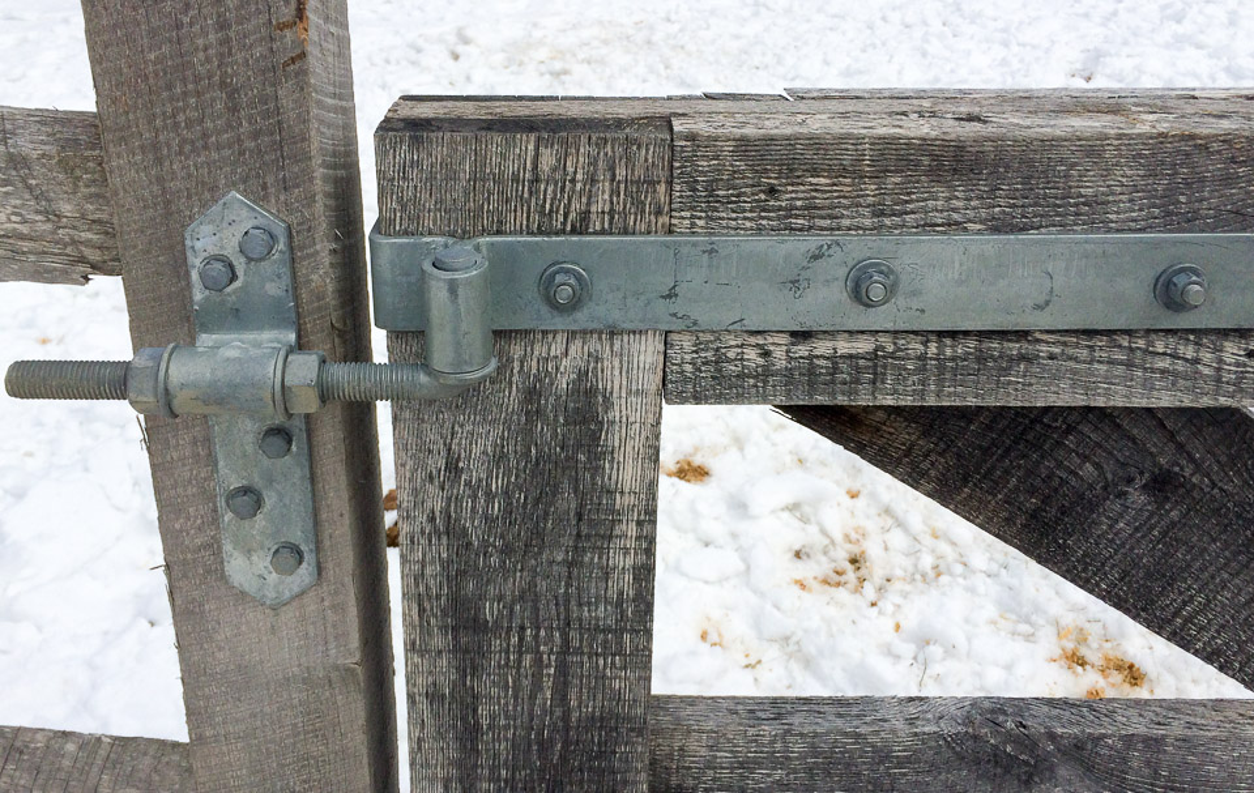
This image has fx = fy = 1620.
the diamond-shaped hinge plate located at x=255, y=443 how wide 3.9cm.
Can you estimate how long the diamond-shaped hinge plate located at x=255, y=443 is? 18.0cm.
